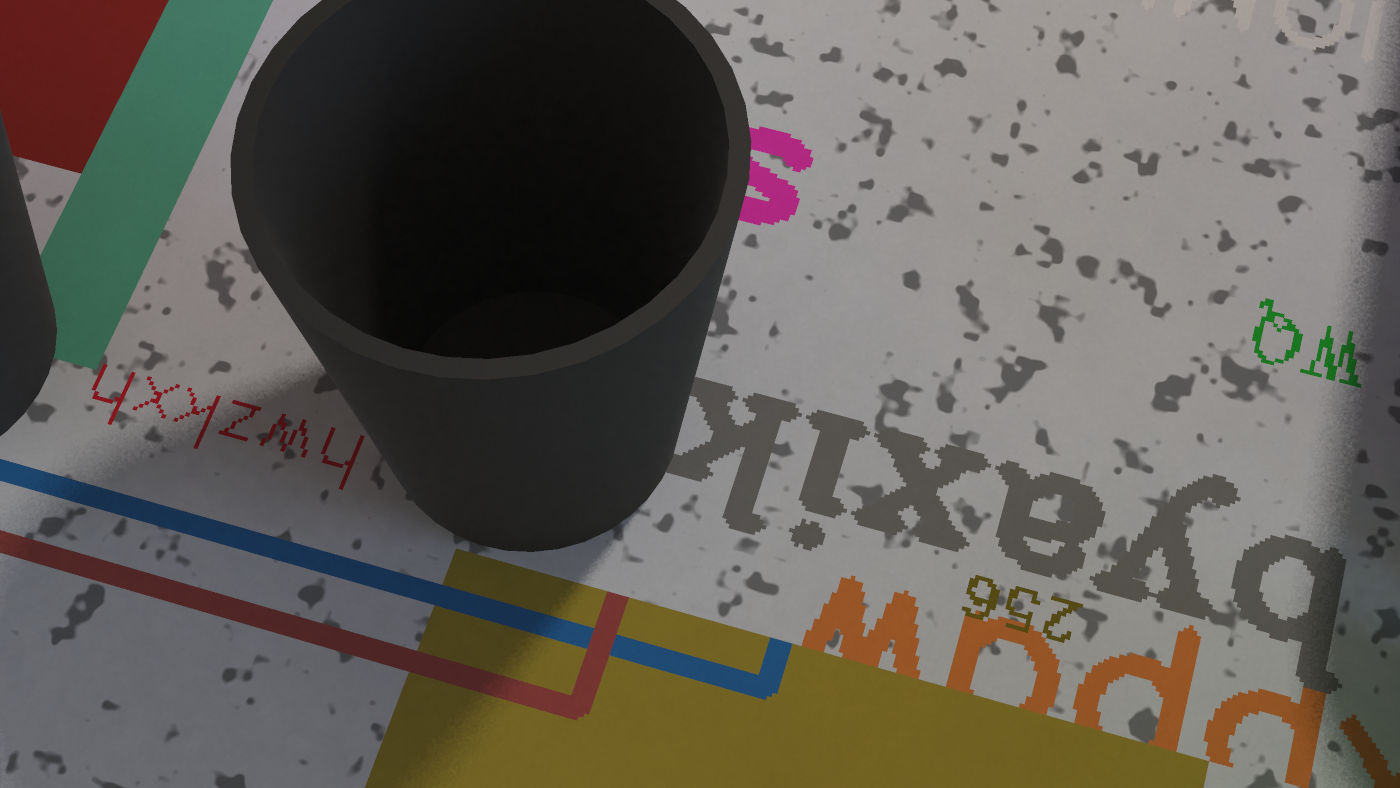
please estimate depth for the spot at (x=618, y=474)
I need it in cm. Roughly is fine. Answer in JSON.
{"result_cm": 35}
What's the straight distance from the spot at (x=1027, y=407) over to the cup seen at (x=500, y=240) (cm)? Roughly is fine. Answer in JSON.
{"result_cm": 9}
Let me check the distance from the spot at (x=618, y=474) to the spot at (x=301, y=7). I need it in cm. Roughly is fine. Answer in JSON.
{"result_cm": 13}
